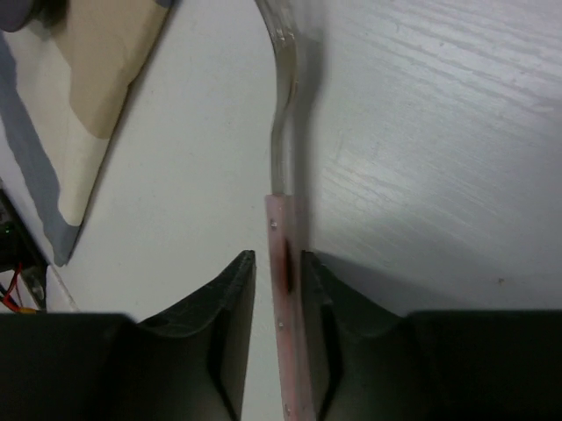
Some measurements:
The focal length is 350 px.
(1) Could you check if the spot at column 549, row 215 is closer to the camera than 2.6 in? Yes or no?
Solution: no
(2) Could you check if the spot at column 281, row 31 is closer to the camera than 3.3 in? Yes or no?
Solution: no
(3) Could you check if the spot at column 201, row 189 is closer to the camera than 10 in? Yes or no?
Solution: yes
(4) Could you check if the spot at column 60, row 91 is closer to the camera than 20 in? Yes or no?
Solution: yes
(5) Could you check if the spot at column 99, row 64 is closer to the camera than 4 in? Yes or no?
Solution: no
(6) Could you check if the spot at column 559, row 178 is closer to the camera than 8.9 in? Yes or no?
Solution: yes
